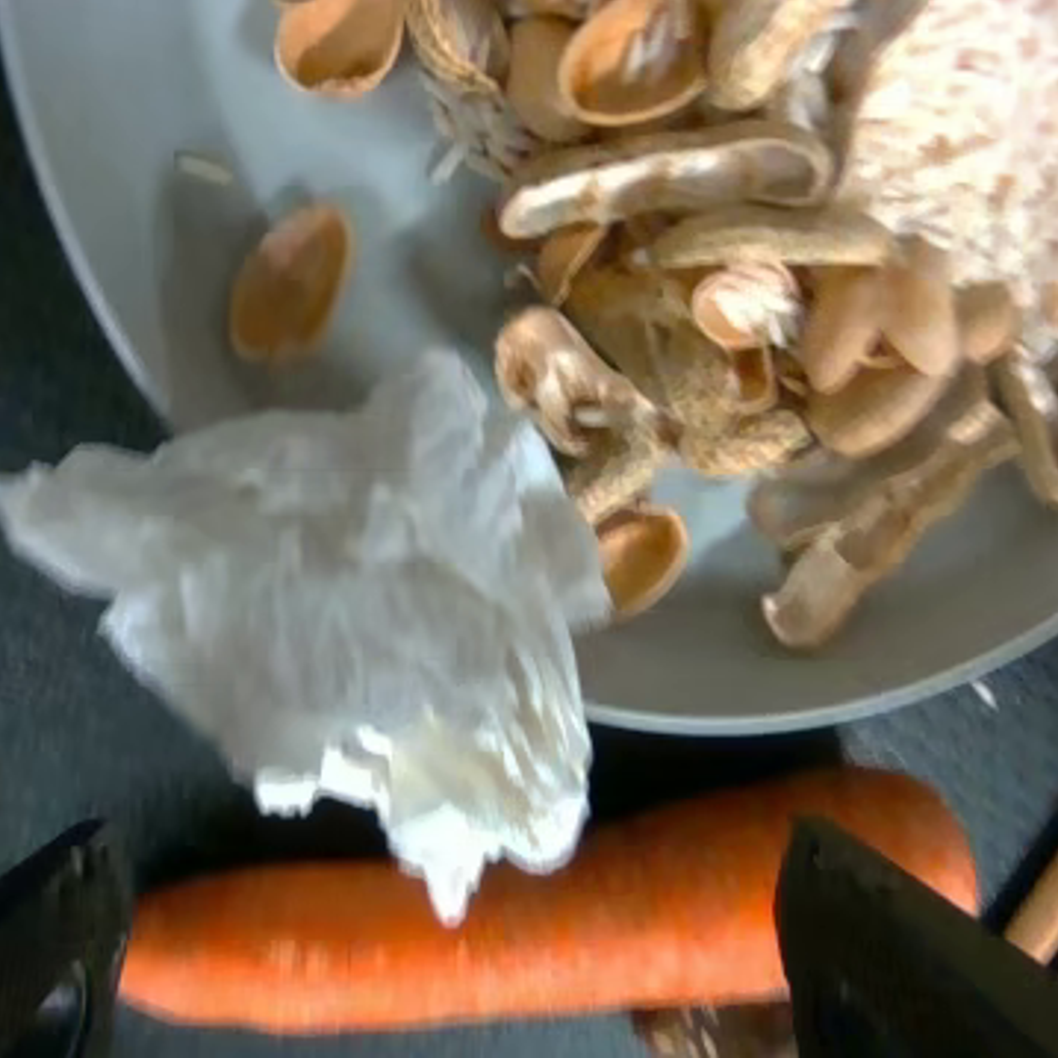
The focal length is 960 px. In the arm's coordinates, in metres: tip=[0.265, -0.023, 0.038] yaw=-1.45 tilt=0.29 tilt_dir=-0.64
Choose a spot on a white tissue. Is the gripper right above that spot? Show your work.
White tissue: pixel (325, 629)
Where the gripper would land: (435, 828)
Offset right in the picture ≈ -0.011 m
Offset up in the picture ≈ 0.024 m
Picture right, in the arm's axes = (cos(yaw), sin(yaw)) = (cos(-1.45), sin(-1.45)) = (0.121, -0.993)
Picture up, in the arm's axes = (-sin(yaw), cos(yaw)) = (0.993, 0.121)
Move = offset right · picture right + offset up · picture up = -0.011 · (0.121, -0.993) + 0.024 · (0.993, 0.121) = (0.023, 0.014) m
Target = tip + move = (0.265, -0.023) + (0.023, 0.014) = (0.288, -0.009) m
Length of the move = √(0.023² + 0.014²) = 0.027 m
Lined up (within 0.02 m)? 0.027 ≥ 0.02, so no
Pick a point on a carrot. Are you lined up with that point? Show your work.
Carrot: pixel (531, 926)
Where the gripper would land: (435, 828)
Offset right in the picture ≈ 0.018 m
Offset up in the picture ≈ -0.031 m
Picture right, in the arm's axes = (cos(yaw), sin(yaw)) = (cos(-1.45), sin(-1.45)) = (0.121, -0.993)
Picture up, in the arm's axes = (-sin(yaw), cos(yaw)) = (0.993, 0.121)
Move = offset right · picture right + offset up · picture up = 0.018 · (0.121, -0.993) + (-0.031) · (0.993, 0.121) = (-0.029, -0.022) m
Target = tip + move = (0.265, -0.023) + (-0.029, -0.022) = (0.236, -0.045) m
Length of the move = √((-0.029)² + (-0.022)²) = 0.036 m
Lined up (within 0.02 m)? 0.036 ≥ 0.02, so no
